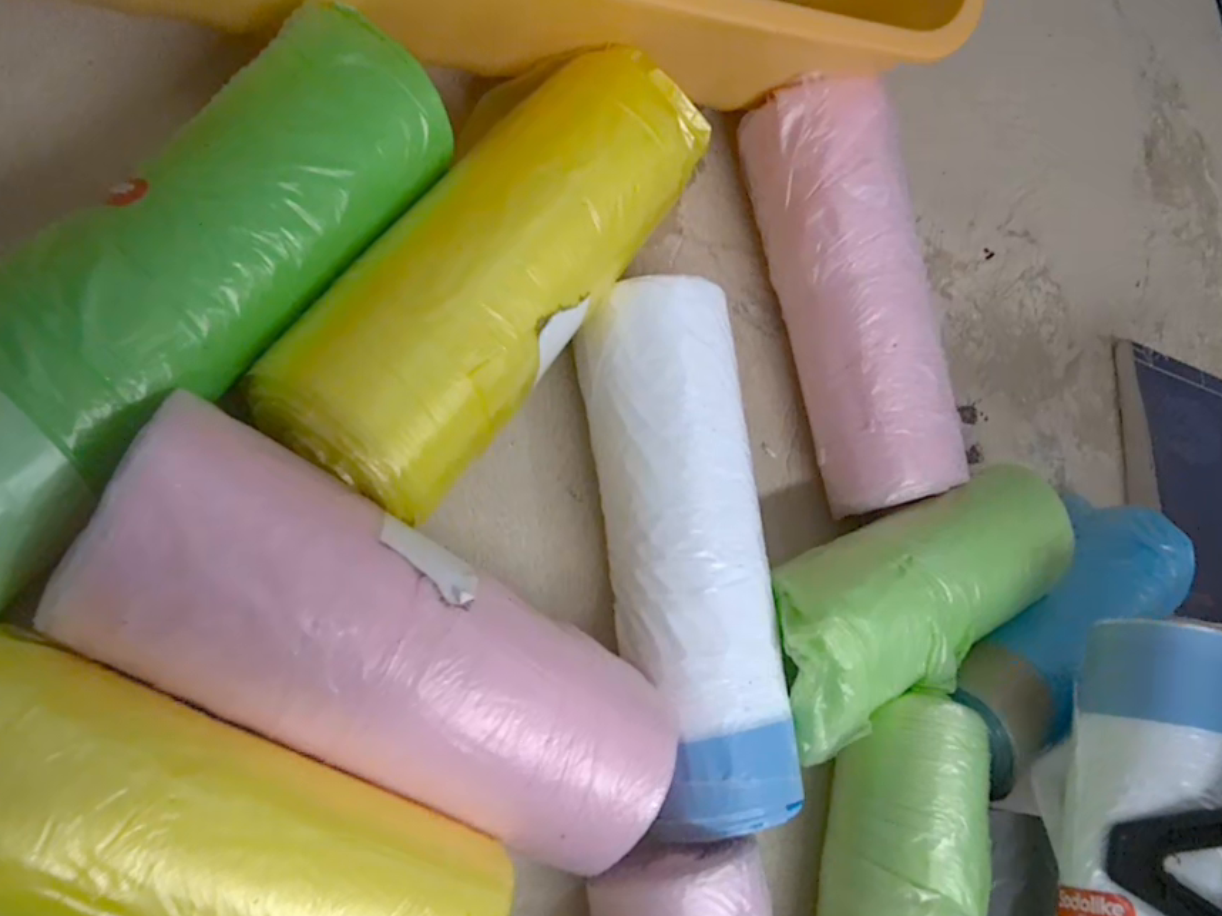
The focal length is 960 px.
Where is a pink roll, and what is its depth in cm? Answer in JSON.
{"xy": [241, 583], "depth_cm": 18.1}
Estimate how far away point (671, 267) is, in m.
0.306
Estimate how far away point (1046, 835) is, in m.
0.320
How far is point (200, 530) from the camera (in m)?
0.179
